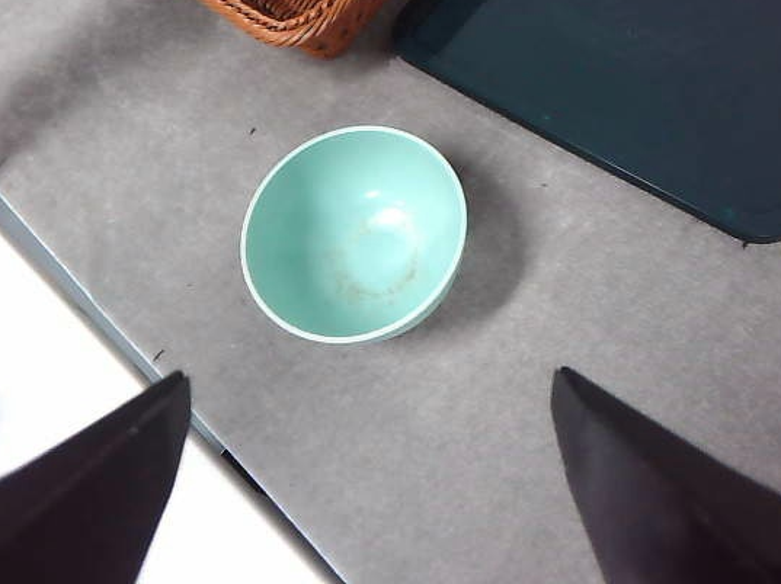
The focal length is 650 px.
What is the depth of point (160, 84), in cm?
48.6
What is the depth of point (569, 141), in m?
0.370
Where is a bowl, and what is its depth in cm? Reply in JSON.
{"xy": [354, 227], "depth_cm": 38.8}
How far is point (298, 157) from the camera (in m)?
0.360
